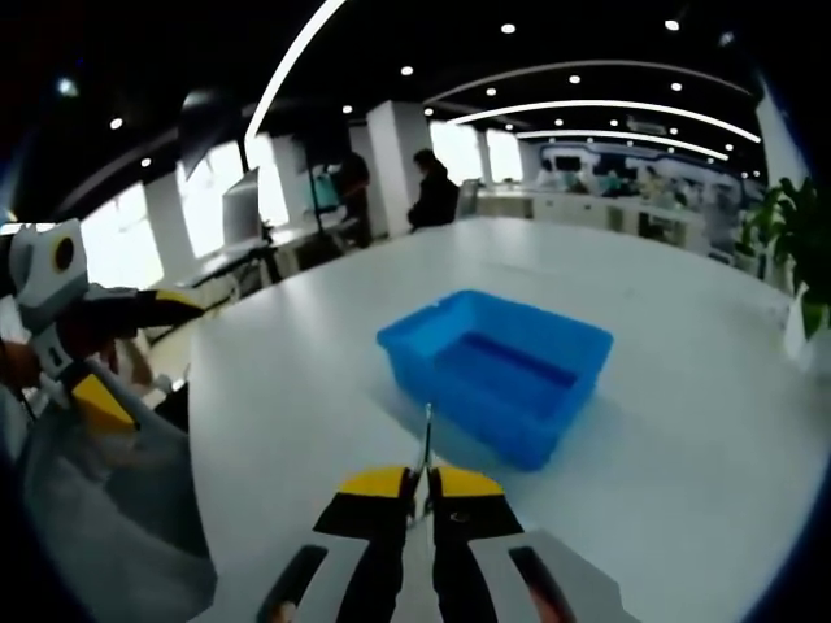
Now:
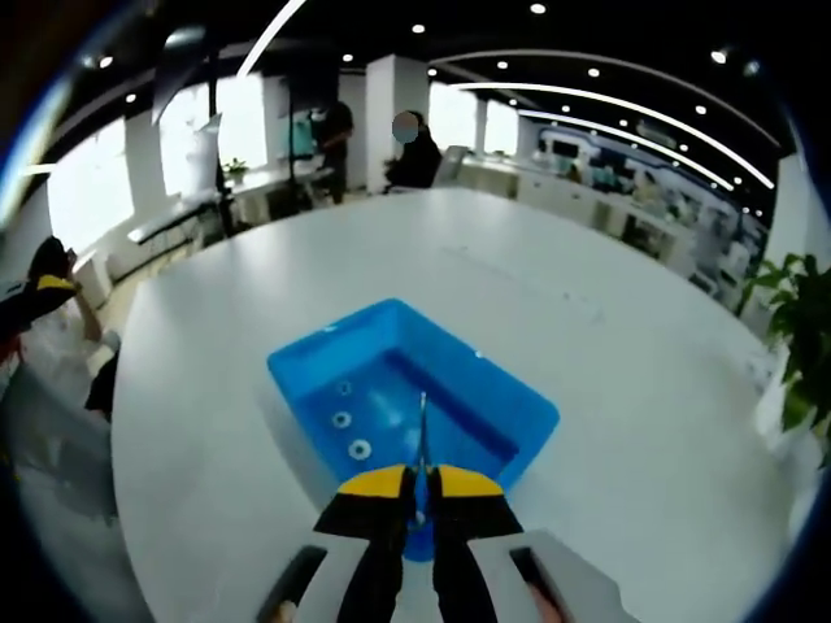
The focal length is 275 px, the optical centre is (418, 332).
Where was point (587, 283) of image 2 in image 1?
[610, 271]
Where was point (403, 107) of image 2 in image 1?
[410, 149]
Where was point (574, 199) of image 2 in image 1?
[586, 209]
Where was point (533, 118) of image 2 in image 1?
[531, 139]
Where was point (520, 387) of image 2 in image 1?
[576, 325]
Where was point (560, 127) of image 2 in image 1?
[558, 142]
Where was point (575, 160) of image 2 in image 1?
[580, 172]
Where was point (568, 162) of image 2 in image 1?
[573, 176]
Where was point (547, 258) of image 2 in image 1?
[573, 259]
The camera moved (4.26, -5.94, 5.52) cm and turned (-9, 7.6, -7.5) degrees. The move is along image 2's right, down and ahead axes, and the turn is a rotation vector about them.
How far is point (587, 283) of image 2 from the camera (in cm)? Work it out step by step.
Match in image 1: (610, 271)
Lens distortion: too large to triangulate
Depth ≈ 40.8 cm
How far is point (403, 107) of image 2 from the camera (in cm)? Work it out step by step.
Match in image 1: (410, 149)
Lens distortion: too large to triangulate
Depth ≈ 274.8 cm
